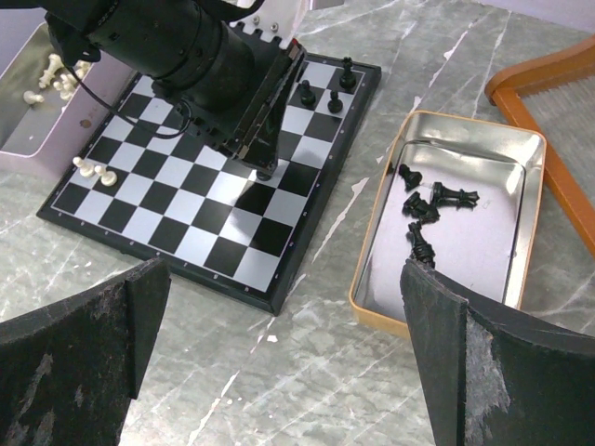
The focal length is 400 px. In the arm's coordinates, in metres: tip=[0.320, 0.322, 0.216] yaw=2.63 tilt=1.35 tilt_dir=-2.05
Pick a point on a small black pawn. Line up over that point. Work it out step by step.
Small black pawn: at (414, 177)
Where the gripper would land: (330, 357)
Error right in the image ~ 0.084 m
Error up in the image ~ 0.155 m
Image right, in the arm's axes = (cos(yaw), sin(yaw)) = (cos(2.63), sin(2.63)) = (-0.872, 0.490)
Image up, in the arm's axes = (-sin(yaw), cos(yaw)) = (-0.490, -0.872)
Move = error right * image right + error up * image up = 0.084 * (-0.872, 0.490) + 0.155 * (-0.490, -0.872) = (-0.149, -0.094) m
Target = tip + move = (0.320, 0.322) + (-0.149, -0.094) = (0.171, 0.228) m
Length of the move = sqrt((-0.149)**2 + (-0.094)**2) = 0.176 m
Lined up to begin with (within 0.02 m)? 0.176 >= 0.02, so no
